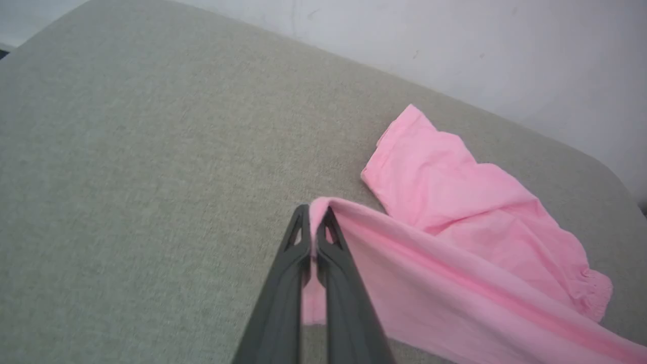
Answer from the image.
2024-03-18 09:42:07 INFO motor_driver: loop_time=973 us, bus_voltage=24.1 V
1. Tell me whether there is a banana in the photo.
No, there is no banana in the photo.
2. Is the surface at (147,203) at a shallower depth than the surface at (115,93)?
yes
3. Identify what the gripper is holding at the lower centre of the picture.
It is a piece of soft fabric, pinched between the gripper's fingers.
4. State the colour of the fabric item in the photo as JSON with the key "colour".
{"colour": "pink"}
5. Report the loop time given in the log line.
The loop time is 973 us.
